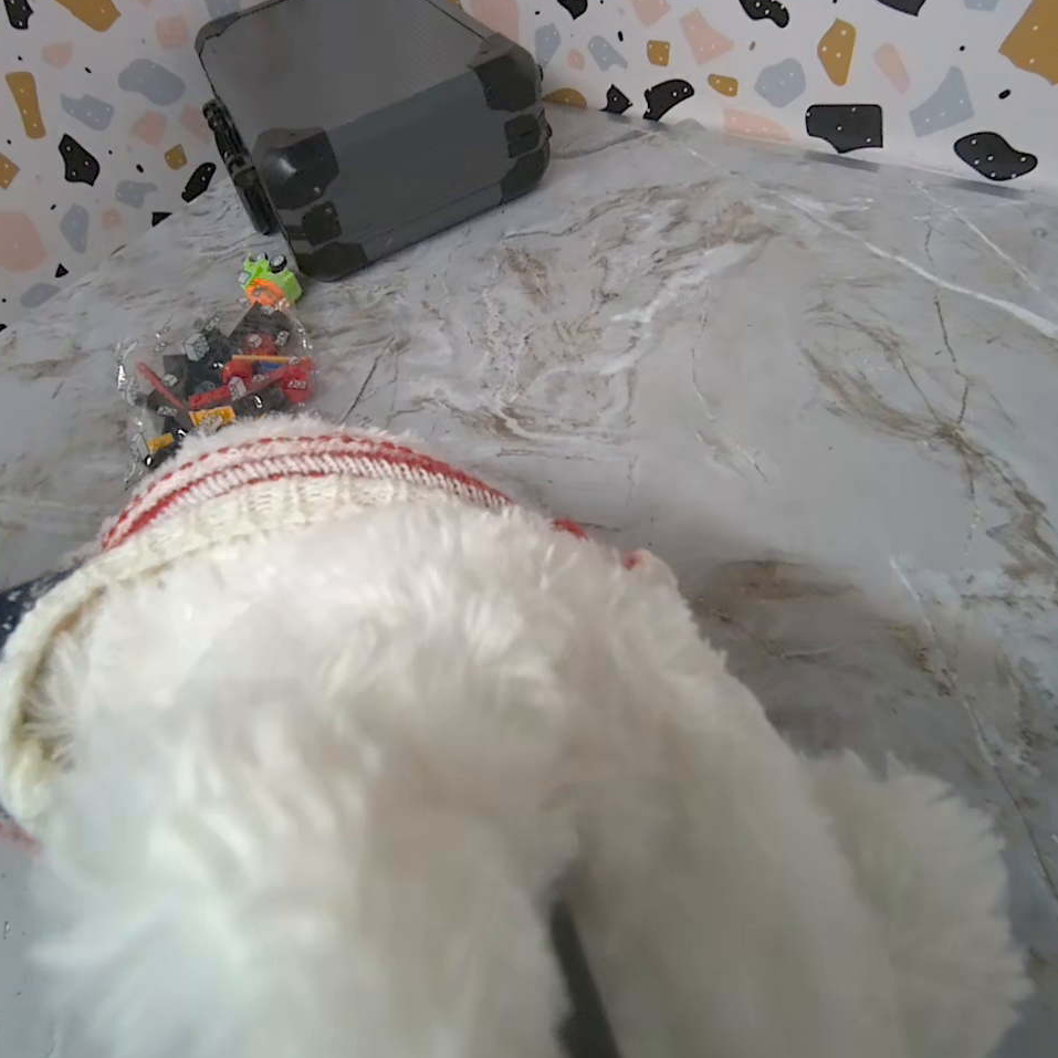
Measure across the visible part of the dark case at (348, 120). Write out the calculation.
Real span ~ 24.6 cm
Endpoints: (228, 167), (527, 52)
Span in the image = sqrt((527 - 228)**2 + (167 - 52)**2) = 320 px
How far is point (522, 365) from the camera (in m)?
0.46
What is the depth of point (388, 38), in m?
0.59
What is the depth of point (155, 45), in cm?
70.1
